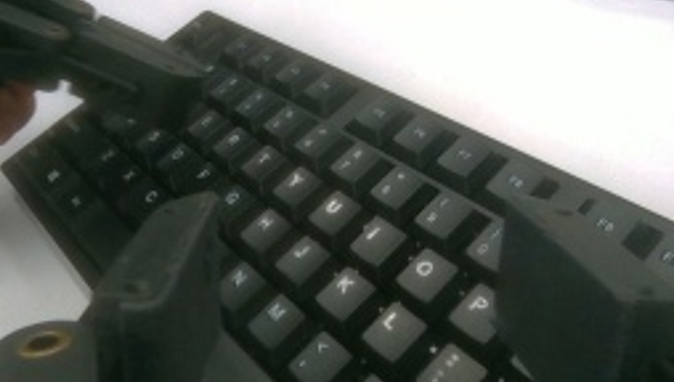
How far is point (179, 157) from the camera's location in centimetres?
22.1

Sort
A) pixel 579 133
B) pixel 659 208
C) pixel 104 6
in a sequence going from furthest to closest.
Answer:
1. pixel 104 6
2. pixel 579 133
3. pixel 659 208

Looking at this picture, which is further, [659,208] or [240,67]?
[240,67]

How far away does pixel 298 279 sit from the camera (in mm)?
172

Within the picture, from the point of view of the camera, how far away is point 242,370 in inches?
6.25

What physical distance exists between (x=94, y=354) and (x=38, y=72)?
0.449 feet

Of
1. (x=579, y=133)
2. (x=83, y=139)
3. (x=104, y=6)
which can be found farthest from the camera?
(x=104, y=6)

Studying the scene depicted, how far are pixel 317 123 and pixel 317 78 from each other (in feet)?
0.09

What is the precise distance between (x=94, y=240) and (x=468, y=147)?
13.6cm

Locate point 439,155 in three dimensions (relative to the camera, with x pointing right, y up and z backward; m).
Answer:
(0.034, 0.012, -0.196)

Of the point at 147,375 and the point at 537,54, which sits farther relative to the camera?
the point at 537,54

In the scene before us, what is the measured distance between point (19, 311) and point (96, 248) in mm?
45

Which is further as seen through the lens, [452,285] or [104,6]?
[104,6]

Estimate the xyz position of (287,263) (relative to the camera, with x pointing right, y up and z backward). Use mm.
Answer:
(-15, -22, -177)

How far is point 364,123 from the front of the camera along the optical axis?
0.680 ft

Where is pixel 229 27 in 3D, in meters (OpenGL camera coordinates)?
(-0.052, 0.079, -0.278)

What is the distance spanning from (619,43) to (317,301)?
0.17 meters

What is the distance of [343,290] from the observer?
6.54 inches

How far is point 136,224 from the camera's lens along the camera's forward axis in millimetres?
207

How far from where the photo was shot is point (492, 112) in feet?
0.76

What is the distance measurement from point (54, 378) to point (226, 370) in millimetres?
105

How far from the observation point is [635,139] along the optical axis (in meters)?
0.21

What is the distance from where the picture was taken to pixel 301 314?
0.17m
